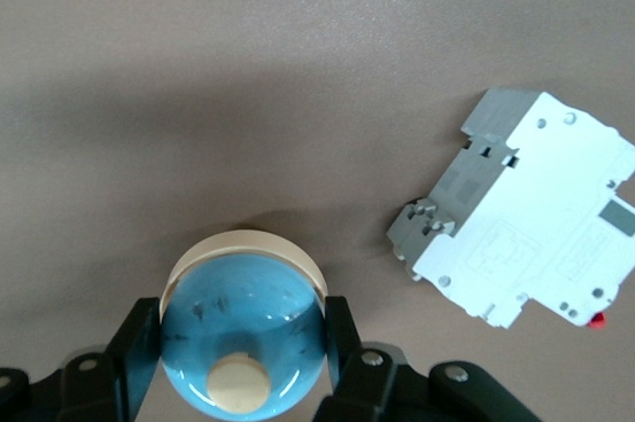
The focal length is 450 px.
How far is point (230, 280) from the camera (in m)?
0.137
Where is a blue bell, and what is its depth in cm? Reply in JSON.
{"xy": [242, 331], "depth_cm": 13.0}
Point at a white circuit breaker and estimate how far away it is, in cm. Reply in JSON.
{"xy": [526, 211], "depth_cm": 14.7}
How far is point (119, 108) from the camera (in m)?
0.173
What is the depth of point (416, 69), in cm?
17.1
